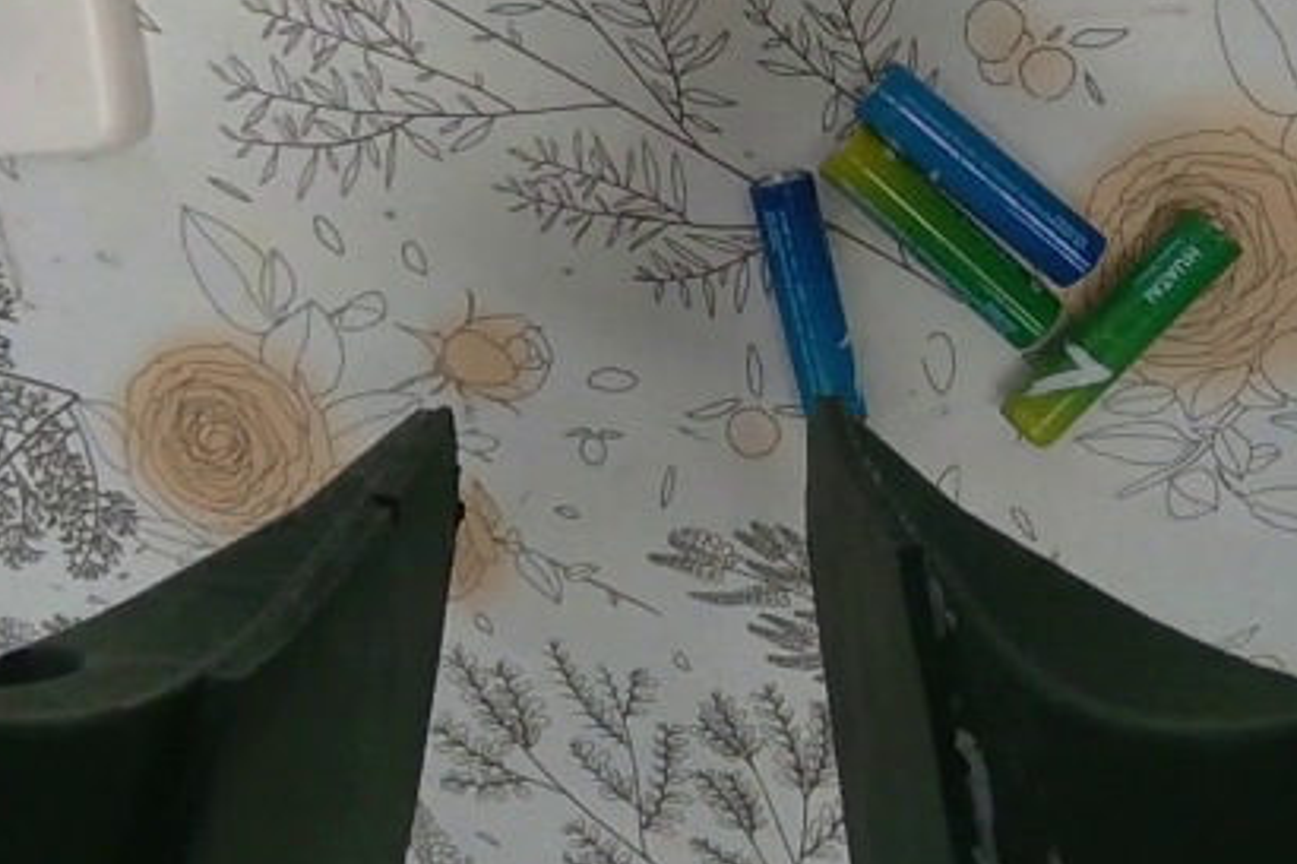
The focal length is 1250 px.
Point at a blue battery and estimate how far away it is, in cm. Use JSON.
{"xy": [991, 185], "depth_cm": 18.4}
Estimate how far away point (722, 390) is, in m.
0.211
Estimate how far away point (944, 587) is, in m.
0.091
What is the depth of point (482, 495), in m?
0.224
